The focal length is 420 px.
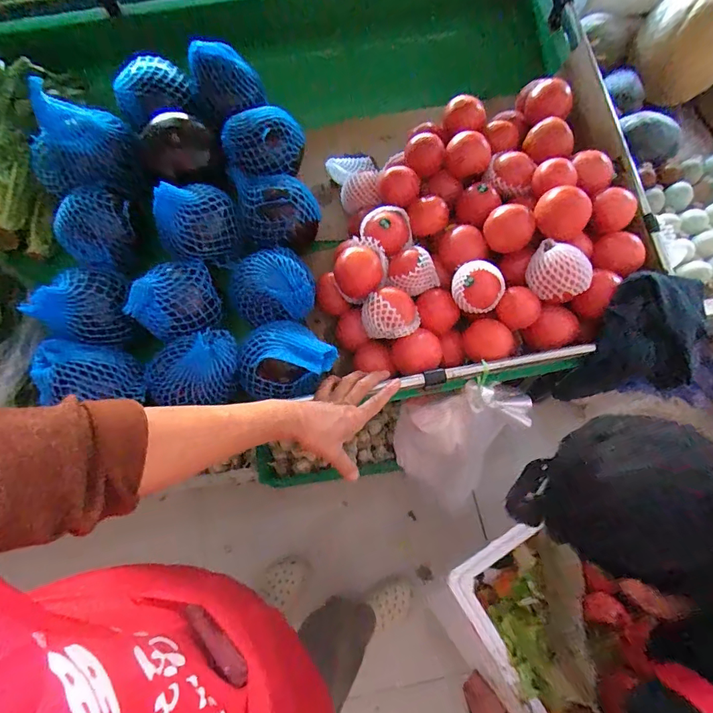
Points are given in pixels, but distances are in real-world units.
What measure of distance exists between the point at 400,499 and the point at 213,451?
0.98 m

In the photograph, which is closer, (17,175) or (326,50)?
(17,175)

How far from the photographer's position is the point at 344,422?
0.50 metres

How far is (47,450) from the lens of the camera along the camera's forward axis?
274 mm

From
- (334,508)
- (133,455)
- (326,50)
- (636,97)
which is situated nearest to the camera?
(133,455)

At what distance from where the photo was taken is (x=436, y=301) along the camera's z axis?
2.038 feet

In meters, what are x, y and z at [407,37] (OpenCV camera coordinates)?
(0.131, -0.813, 1.080)

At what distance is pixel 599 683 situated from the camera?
604mm

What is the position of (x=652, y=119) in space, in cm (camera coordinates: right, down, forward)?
(53.5, -42.8, 76.5)

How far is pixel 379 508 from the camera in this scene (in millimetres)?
1274

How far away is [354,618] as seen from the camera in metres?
1.03

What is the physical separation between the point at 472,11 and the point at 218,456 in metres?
1.26

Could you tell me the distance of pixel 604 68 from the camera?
0.87 m

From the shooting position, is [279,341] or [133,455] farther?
[279,341]

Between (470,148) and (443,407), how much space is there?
0.40 metres

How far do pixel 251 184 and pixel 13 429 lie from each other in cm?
50.7

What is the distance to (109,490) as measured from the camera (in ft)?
1.02

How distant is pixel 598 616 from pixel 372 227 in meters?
0.69

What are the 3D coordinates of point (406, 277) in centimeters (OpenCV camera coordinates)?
(7.1, -11.3, 60.5)

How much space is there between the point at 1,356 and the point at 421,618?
3.510 ft

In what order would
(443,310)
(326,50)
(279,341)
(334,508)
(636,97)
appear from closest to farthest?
(279,341) → (443,310) → (636,97) → (326,50) → (334,508)

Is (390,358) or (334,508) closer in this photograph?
(390,358)

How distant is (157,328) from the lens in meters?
0.60
